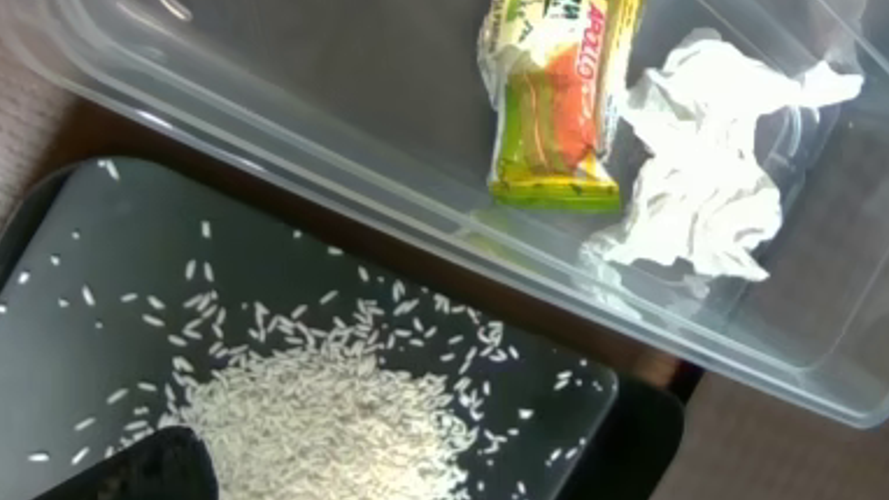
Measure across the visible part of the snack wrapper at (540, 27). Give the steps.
Actual size ≈ 5.1 cm
Edge pixels: (488, 18), (630, 44)
Size in pixels = √((630 - 488)² + (44 - 18)²) = 144 px
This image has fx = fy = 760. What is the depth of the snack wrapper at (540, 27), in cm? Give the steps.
Distance from the camera = focal length × actual size / size in pixels = 760 × 5.1 / 144 = 26.9 cm
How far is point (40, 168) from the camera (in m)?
0.23
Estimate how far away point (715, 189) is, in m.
0.31
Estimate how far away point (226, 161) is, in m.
0.25
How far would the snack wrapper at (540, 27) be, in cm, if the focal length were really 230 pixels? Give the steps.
Distance from the camera = focal length × actual size / size in pixels = 230 × 5.1 / 144 = 8.1 cm
